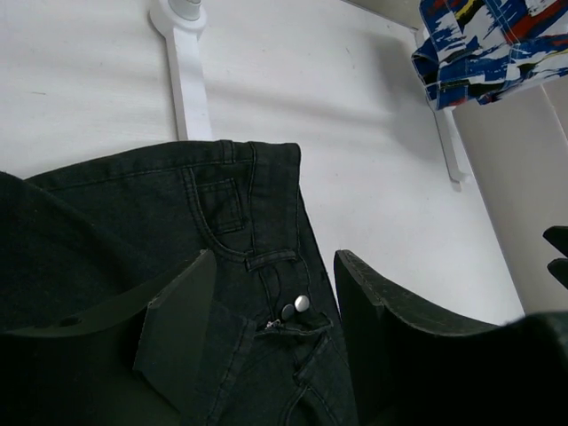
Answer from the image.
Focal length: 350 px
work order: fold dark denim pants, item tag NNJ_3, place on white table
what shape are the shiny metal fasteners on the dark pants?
small and round
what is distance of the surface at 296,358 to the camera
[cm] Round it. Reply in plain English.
Somewhere near 33 cm.
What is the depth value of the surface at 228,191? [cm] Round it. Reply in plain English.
Depth: 32 cm.
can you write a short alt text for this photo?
a gripper hovers over a pair of dark jeans lying on a white surface, with a colorful printed cloth in the top corner.
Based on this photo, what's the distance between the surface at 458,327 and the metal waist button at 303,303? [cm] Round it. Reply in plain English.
Around 29 cm.
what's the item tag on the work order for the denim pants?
the item tag is NNJ_3.
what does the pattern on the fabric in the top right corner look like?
it's a busy, multicolored print with blue, red, white and some yellow patches.
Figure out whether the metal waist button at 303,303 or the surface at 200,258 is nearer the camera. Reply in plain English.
Going with the surface at 200,258.
